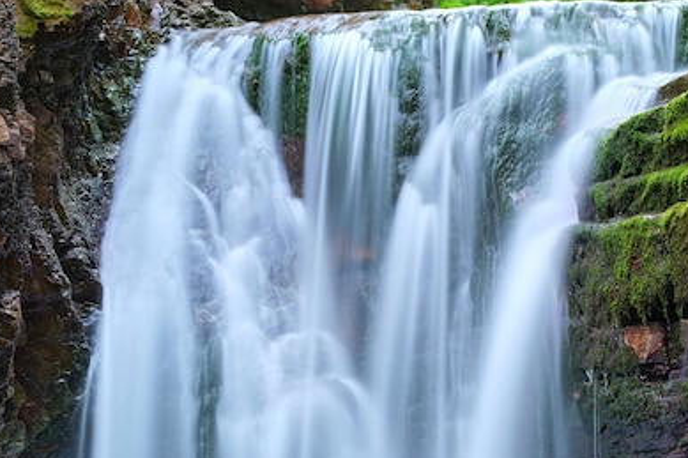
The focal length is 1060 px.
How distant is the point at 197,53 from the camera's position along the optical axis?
1126 cm

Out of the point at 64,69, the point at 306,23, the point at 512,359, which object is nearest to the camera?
the point at 512,359

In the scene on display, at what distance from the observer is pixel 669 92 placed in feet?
27.5

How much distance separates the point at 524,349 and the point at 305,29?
497 cm

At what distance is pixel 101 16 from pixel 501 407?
4816mm

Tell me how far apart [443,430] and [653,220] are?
2.48 meters

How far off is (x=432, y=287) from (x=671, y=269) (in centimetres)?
264

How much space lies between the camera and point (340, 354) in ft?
30.2

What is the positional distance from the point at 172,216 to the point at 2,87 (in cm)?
248

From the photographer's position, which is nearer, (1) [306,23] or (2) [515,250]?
(2) [515,250]

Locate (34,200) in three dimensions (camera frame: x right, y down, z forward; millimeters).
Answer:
(-2503, -226, 8783)

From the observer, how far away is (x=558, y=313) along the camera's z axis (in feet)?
24.6

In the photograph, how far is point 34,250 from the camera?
27.8ft

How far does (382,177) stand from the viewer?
9.91 m

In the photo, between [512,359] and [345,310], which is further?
[345,310]

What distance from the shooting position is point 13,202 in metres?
7.75

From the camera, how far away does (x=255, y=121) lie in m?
10.6

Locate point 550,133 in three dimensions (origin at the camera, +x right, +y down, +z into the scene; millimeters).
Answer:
(1763, -814, 9020)

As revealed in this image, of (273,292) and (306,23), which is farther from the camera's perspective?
(306,23)

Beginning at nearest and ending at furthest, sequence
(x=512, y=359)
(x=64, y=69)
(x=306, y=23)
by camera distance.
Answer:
(x=512, y=359) → (x=64, y=69) → (x=306, y=23)

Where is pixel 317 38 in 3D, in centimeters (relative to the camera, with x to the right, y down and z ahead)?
(-27, -195, 1096)

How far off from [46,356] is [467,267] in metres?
3.51

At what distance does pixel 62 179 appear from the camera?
951 cm
